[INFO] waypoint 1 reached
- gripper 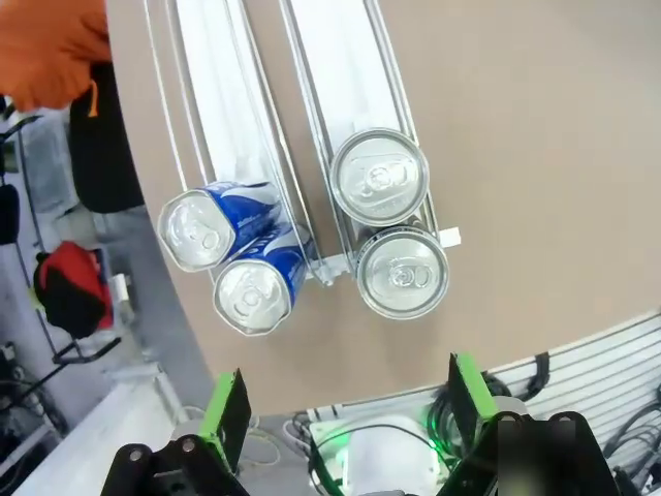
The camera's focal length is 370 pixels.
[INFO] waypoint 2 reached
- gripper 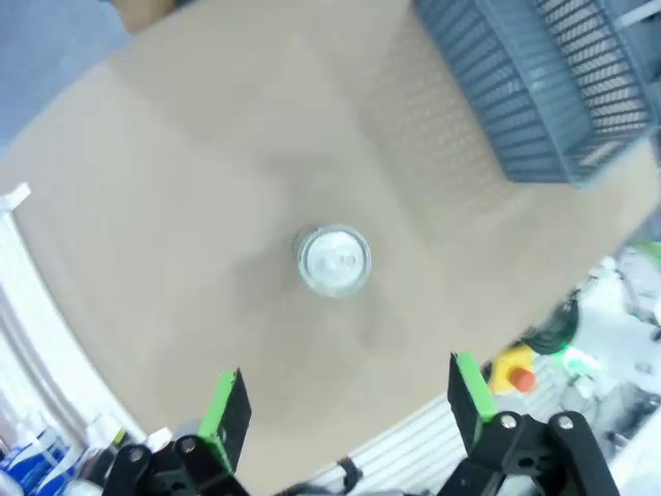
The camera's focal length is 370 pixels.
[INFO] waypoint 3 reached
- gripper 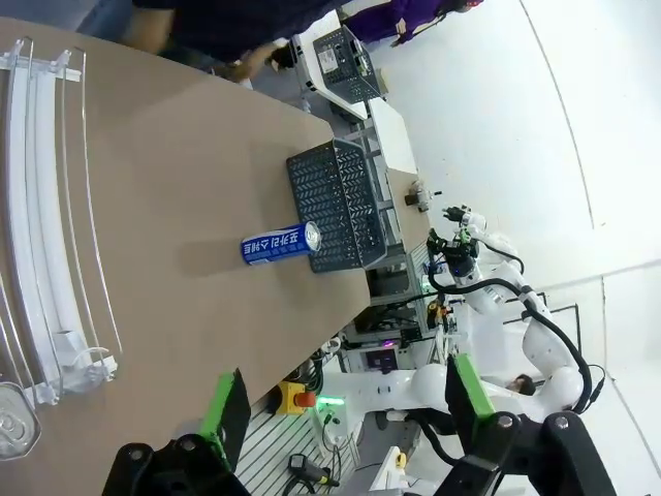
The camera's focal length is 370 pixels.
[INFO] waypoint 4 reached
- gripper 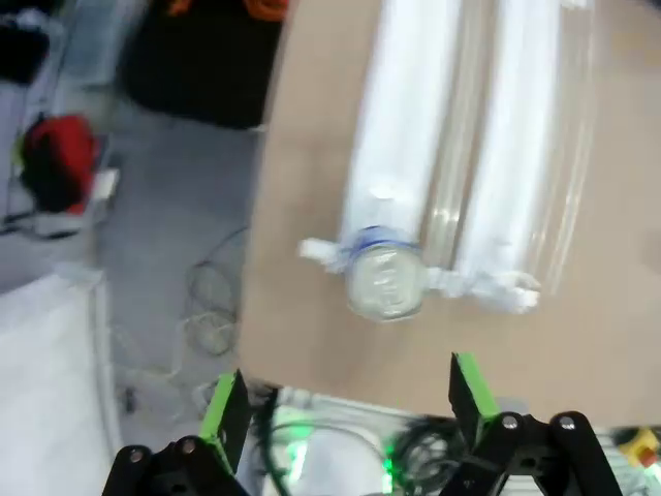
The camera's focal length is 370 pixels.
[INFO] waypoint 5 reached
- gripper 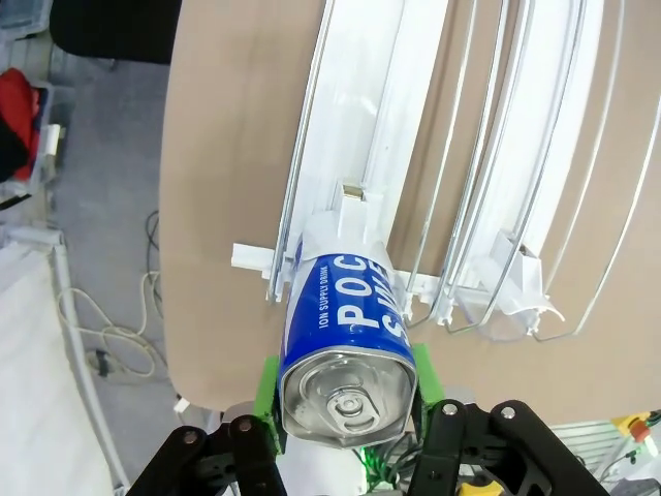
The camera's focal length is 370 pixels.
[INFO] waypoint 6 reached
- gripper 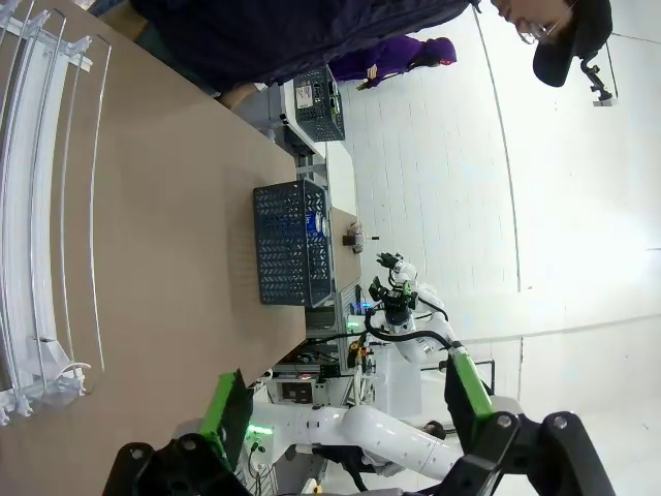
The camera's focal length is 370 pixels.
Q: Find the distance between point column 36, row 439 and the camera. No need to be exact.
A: 256 millimeters.
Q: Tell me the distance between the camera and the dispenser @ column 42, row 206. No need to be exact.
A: Around 291 millimeters.
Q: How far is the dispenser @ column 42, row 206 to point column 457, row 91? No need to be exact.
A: About 4477 millimeters apart.
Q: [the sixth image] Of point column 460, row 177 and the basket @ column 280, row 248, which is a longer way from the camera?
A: Point column 460, row 177 lies farther out.
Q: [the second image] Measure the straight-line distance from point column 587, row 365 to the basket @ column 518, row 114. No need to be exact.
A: The distance is about 525 millimeters.
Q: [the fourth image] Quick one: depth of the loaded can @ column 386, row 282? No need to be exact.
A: It's about 229 millimeters away.
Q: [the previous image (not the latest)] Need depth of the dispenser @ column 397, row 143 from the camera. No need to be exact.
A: Somewhere near 219 millimeters.
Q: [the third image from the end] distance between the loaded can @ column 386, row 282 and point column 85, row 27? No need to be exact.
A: Around 1566 millimeters, point to point.
